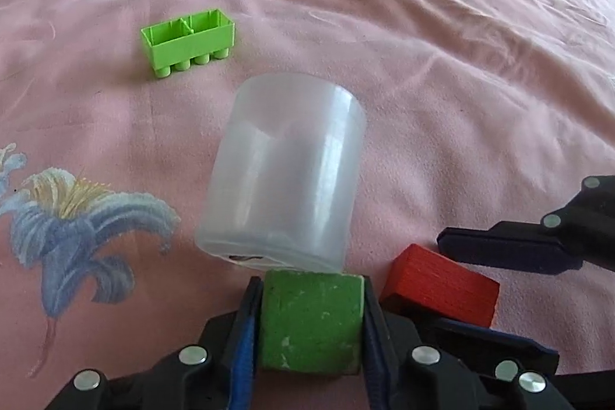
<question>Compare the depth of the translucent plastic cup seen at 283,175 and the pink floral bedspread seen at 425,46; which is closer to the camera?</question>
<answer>The translucent plastic cup</answer>
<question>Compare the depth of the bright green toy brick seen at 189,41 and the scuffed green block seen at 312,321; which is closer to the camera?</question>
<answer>The scuffed green block</answer>
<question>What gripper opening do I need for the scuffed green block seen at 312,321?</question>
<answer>2.8 cm</answer>
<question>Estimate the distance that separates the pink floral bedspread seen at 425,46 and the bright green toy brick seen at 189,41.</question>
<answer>13.7 cm</answer>
